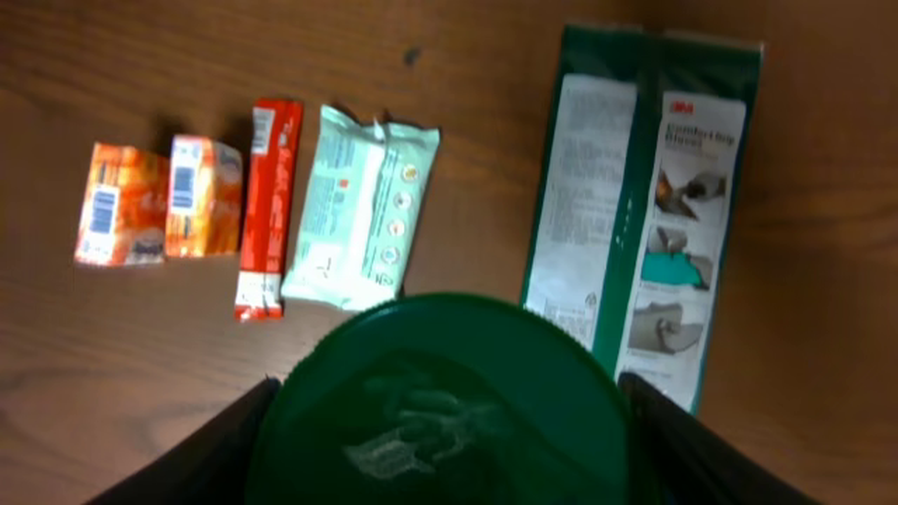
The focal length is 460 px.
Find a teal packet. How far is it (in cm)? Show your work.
Pixel: (653, 103)
Endpoints: (539, 197), (727, 228)
Span in the image = sqrt((727 - 539)^2 + (228 - 197)^2) = 191 px
Physical span: about 13.3 cm
Distance = focal length * physical span / span in the image = 460 * 13.3 / 191 = 32.0 cm
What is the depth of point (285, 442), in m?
0.07
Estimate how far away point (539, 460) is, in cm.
7.2
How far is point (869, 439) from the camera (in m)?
0.33
